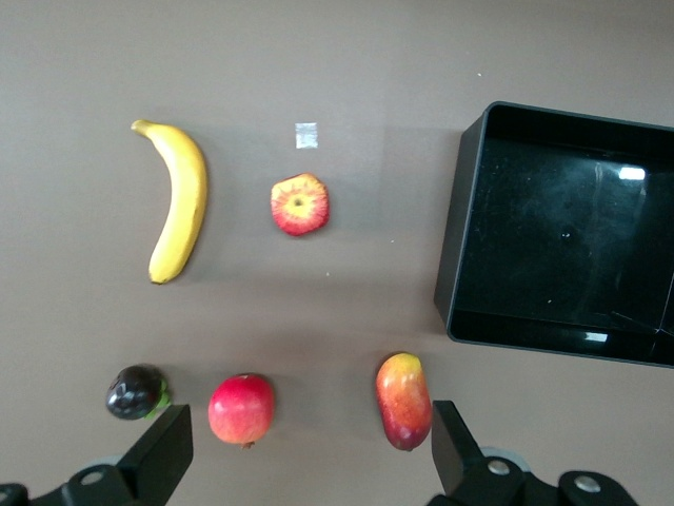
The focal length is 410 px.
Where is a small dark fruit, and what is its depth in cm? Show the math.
Pixel: (134, 392)
Opposite edges: (137, 365), (137, 419)
Span in pixels = 419 - 365 = 54 px
True span ≈ 6.2 cm
Depth = focal length * true span / span in pixels = 410 * 6.2 / 54 = 47.1 cm
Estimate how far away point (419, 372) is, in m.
0.490
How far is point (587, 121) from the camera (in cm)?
40.9
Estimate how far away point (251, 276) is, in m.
0.506
